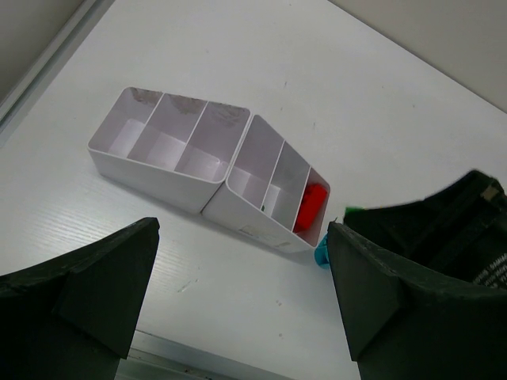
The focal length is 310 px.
* **the divided white tray @ x=257, y=166 lateral side vs the fingertips:** right
* **jaw tips to the divided white tray @ x=257, y=166 forward along the gripper's axis:** 219 millimetres
